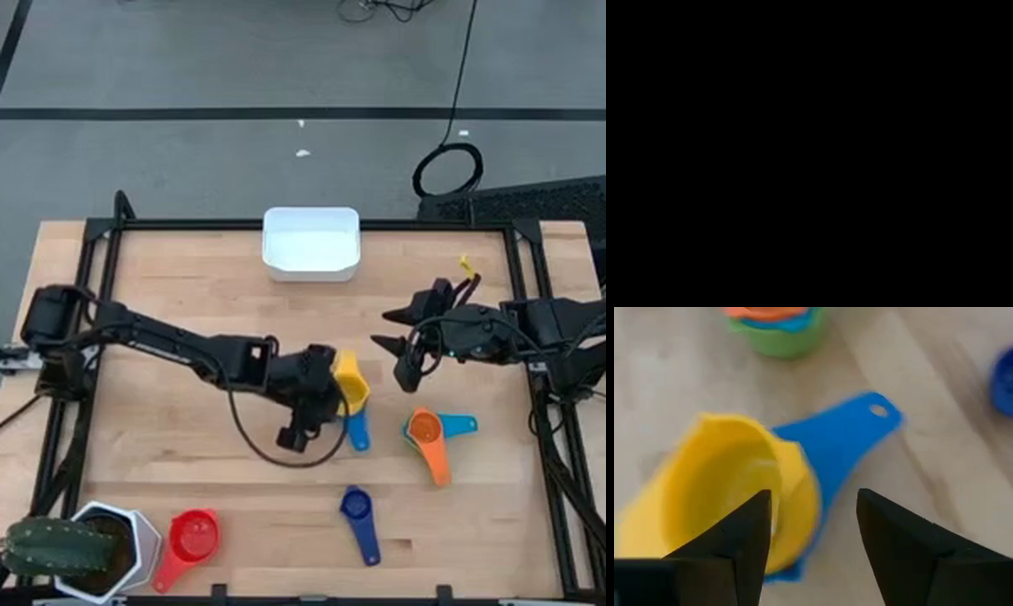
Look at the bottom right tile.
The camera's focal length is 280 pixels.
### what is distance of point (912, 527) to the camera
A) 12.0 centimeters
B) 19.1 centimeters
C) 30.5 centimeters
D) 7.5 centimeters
D)

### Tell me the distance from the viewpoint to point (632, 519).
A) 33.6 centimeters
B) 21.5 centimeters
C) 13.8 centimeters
C)

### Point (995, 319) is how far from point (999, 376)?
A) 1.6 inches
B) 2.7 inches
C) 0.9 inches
B)

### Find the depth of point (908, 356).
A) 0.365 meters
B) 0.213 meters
B)

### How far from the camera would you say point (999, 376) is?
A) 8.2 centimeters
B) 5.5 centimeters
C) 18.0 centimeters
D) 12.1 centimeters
C)

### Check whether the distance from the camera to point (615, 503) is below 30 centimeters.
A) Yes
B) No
A)

